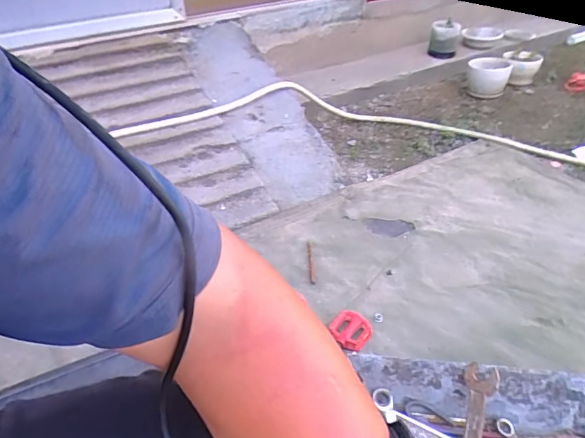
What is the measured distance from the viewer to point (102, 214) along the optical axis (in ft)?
0.607

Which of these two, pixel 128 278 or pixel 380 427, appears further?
pixel 380 427

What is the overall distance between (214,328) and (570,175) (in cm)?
131.2

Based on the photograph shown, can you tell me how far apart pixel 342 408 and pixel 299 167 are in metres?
1.110

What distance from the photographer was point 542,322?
88.9cm

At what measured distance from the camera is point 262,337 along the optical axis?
0.763 ft

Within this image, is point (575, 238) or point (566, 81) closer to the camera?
point (575, 238)

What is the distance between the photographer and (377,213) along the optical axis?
1.182 m

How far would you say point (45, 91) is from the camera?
18.4cm

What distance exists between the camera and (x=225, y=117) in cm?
139.6

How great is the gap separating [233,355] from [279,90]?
1342mm

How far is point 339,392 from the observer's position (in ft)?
0.781

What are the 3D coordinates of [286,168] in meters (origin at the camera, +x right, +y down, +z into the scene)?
(-0.018, -0.150, 1.310)

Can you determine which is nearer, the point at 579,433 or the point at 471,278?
the point at 579,433

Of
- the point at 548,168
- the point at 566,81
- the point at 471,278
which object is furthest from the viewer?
the point at 566,81

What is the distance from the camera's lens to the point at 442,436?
0.703m

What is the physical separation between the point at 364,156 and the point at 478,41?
2.229 feet

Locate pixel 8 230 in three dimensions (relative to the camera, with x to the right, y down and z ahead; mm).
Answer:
(-104, 4, 160)

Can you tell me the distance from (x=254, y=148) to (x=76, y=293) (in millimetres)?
1222

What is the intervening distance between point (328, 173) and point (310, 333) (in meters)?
1.090

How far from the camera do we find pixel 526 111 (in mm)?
1447

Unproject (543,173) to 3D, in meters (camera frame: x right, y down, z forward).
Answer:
(0.719, -0.132, 1.252)

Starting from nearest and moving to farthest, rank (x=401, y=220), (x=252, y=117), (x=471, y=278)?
(x=471, y=278)
(x=401, y=220)
(x=252, y=117)
